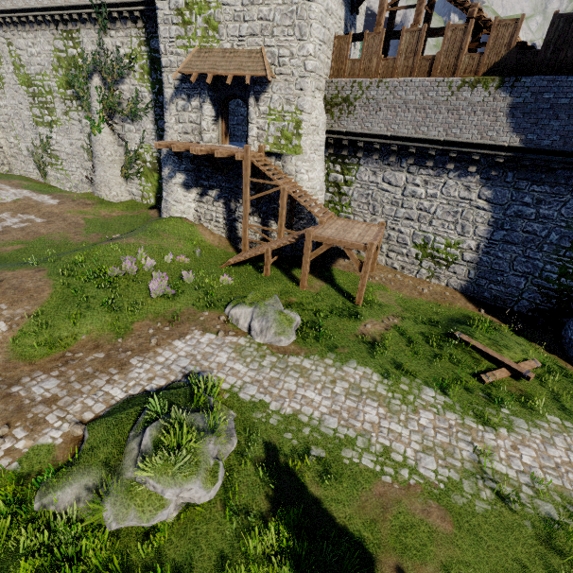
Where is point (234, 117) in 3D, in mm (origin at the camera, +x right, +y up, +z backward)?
(-4071, 13091, -23237)

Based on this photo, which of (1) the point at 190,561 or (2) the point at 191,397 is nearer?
(1) the point at 190,561

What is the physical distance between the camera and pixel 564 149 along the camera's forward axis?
39.9 feet

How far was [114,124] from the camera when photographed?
983 inches

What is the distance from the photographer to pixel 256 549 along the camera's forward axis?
250 inches

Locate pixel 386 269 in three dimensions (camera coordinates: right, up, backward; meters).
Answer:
(6.17, 1.10, -18.70)

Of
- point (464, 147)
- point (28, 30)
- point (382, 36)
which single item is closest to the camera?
point (464, 147)

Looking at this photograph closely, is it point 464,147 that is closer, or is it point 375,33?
point 464,147

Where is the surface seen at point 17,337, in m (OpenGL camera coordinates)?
(-9.58, -1.79, -10.83)

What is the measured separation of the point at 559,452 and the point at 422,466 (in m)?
4.43

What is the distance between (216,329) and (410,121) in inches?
551

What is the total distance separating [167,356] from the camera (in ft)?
36.6

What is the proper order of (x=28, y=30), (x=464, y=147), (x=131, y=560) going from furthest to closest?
1. (x=28, y=30)
2. (x=464, y=147)
3. (x=131, y=560)

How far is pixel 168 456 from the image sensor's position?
253 inches

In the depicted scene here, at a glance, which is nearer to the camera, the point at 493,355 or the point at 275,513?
the point at 275,513

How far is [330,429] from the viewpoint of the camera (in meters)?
9.03

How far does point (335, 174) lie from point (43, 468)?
18.8m

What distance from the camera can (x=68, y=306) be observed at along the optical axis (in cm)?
1230

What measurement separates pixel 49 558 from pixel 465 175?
19.3m

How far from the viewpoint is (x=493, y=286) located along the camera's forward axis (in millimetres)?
15807

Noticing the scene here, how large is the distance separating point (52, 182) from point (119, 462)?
3450 cm

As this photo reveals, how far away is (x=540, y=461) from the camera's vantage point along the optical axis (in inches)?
341

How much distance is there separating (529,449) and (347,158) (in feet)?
52.9
